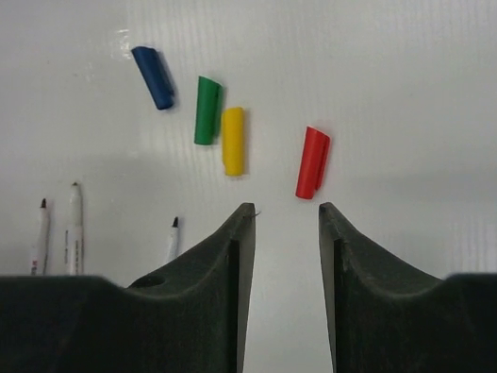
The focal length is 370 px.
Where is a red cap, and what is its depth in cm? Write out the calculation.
Position in the image: (317, 142)
Endpoints: (307, 198), (318, 131)
Size in pixels = √((318 − 307)² + (198 − 131)²) = 68 px
True size ≈ 3.9 cm
Distance = focal length × true size / size in pixels = 370 × 3.9 / 68 = 21.2 cm
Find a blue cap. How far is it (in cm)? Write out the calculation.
Position in the image: (147, 58)
Endpoints: (141, 46), (169, 106)
Size in pixels = √((169 − 141)² + (106 − 46)²) = 66 px
True size ≈ 4.1 cm
Distance = focal length × true size / size in pixels = 370 × 4.1 / 66 = 23.0 cm
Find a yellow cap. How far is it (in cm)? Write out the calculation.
Position in the image: (233, 146)
Endpoints: (232, 108), (232, 175)
Size in pixels = 175 − 108 = 67 px
True size ≈ 4.0 cm
Distance = focal length × true size / size in pixels = 370 × 4.0 / 67 = 22.1 cm
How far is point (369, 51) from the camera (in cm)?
21.0
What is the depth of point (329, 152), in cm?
22.0
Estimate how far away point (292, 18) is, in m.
0.22
